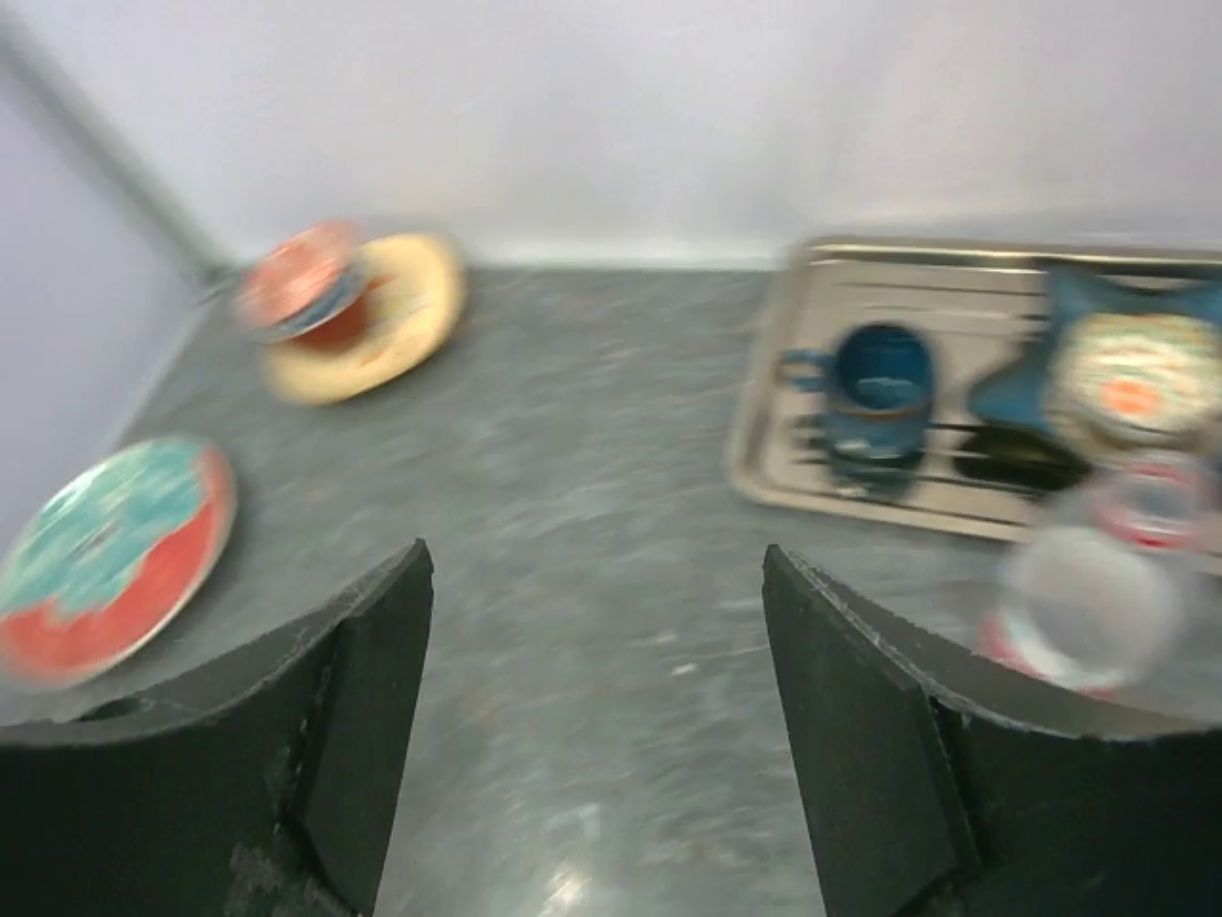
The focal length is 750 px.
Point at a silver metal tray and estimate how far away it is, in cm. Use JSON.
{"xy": [974, 295], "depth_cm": 57.5}
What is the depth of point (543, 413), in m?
0.617
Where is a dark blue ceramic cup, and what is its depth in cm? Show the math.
Pixel: (875, 386)
Opposite edges: (847, 337), (888, 458)
Apparent span = sqrt((888 - 847)^2 + (458 - 337)^2) = 128 px
Actual span: about 8.7 cm
Distance = focal length * actual span / apparent span = 750 * 8.7 / 128 = 51.0 cm
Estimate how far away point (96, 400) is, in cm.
78.4
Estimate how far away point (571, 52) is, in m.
0.554
